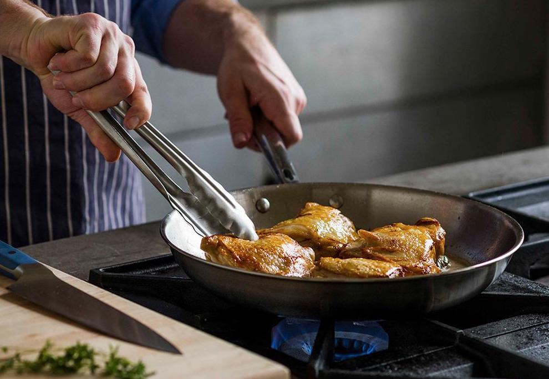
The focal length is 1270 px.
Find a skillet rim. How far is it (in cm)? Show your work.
Pixel: (403, 278)
Opposite edges: (168, 242), (523, 237)
Span in pixels = sqrt((523 - 168)^2 + (242 - 237)^2) = 355 px
True span: about 29.2 cm
Distance from the camera = focal length * true span / span in pixels = 1270 * 29.2 / 355 = 104.5 cm
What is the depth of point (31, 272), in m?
1.056
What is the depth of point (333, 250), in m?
1.112
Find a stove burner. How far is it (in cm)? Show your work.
Pixel: (344, 342)
Opposite edges: (272, 337), (388, 339)
Span in pixels = sqrt((388 - 272)^2 + (339 - 337)^2) = 116 px
True span: about 9.7 cm
Distance from the camera = focal length * true span / span in pixels = 1270 * 9.7 / 116 = 106.2 cm
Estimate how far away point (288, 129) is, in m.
1.436
